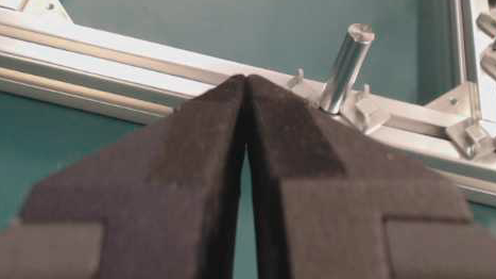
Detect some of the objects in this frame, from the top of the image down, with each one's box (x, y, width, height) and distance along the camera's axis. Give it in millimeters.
- silver metal rod: [320, 23, 55, 91]; 304 mm
- metal clip: [286, 68, 33, 40]; 343 mm
- metal clip: [341, 85, 50, 50]; 329 mm
- metal clip: [445, 118, 49, 41]; 330 mm

